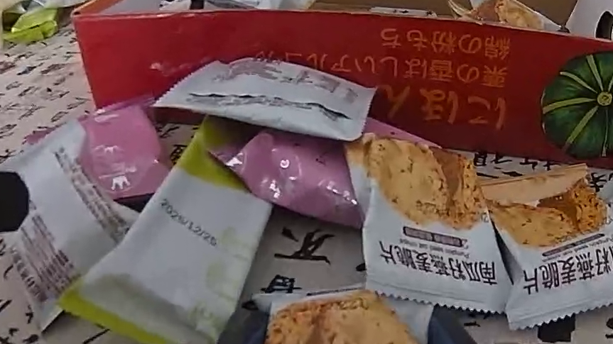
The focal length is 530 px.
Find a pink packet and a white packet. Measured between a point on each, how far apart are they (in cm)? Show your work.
Pink packet: pixel (297, 172), depth ≈ 19.9 cm
White packet: pixel (265, 93), depth ≈ 21.3 cm
Offset across the image ≈ 3.7 cm
Depth offset = 21.3 - 19.9 = 1.4 cm
Distance = sqrt(offset across the image^2 + depth offset^2) = sqrt(3.7^2 + 1.4^2) = 4.0 cm
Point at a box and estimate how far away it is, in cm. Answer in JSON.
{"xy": [470, 86], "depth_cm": 23.7}
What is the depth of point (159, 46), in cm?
25.7
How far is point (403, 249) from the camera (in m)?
0.168
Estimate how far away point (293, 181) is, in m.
0.199
